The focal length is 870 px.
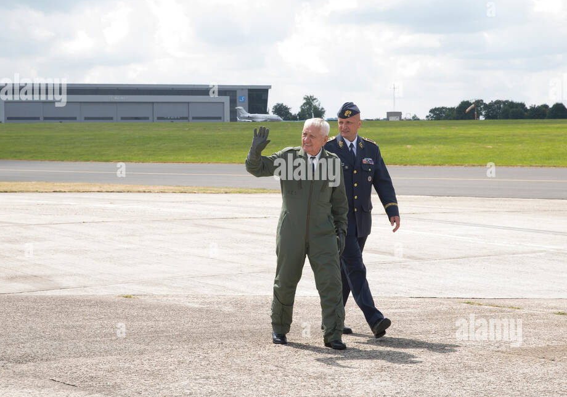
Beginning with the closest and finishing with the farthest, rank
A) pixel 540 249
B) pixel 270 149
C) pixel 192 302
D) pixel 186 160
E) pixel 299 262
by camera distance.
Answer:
pixel 299 262 → pixel 192 302 → pixel 540 249 → pixel 186 160 → pixel 270 149

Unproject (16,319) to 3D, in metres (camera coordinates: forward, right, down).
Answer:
(7.95, -2.42, 1.10)

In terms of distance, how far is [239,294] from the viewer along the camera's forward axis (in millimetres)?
9422

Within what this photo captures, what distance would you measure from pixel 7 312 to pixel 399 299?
396cm

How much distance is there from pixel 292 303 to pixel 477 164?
34.6m

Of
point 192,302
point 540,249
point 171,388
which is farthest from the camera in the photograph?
point 540,249

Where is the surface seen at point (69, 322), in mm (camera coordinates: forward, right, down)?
(7831, -1917, 1115)

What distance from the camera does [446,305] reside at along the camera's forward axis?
885 cm

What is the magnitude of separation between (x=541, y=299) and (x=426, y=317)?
5.51 feet

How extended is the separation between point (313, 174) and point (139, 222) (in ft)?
30.3

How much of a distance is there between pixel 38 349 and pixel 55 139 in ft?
196

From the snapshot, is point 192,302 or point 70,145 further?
point 70,145

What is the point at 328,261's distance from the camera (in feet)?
22.7

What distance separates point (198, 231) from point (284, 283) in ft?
25.4

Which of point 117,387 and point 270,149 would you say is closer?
point 117,387

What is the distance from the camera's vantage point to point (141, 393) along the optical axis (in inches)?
214

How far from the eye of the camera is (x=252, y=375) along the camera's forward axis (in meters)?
5.94

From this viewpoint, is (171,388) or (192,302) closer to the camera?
(171,388)

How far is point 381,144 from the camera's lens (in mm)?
56508

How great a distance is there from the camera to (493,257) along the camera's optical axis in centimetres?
1208

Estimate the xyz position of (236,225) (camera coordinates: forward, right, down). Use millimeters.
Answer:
(15504, -831, 490)

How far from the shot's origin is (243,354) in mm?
6627

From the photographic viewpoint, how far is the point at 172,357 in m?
6.49
